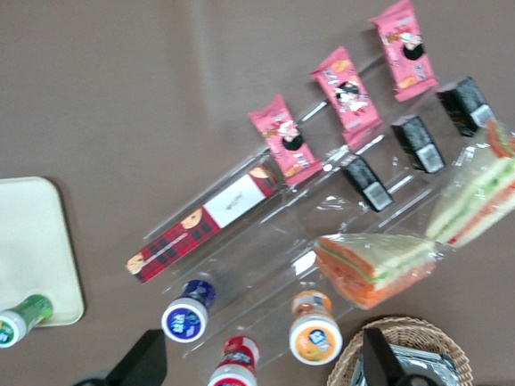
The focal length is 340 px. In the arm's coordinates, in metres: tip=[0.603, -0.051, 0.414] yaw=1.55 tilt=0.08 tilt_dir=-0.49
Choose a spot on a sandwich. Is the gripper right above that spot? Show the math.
Sandwich: pixel (486, 186)
Spot straight below the gripper: (293, 196)
Gap right in the picture ≈ 0.196 m
Gap up in the picture ≈ 0.039 m
Picture right, in the arm's axes = (cos(yaw), sin(yaw)) = (cos(1.55), sin(1.55)) = (0.021, 1.000)
Picture up, in the arm's axes = (-sin(yaw), cos(yaw)) = (-1.000, 0.021)
Move = gap right × picture right + gap up × picture up = 0.196 × (0.021, 1.000) + 0.039 × (-1.000, 0.021) = (-0.035, 0.197) m
Target = tip + move = (0.603, -0.051) + (-0.035, 0.197) = (0.568, 0.146) m
Distance to move = √((-0.035)² + 0.197²) = 0.200 m
Lined up (within 0.02 m)? 0.200 ≥ 0.02, so no
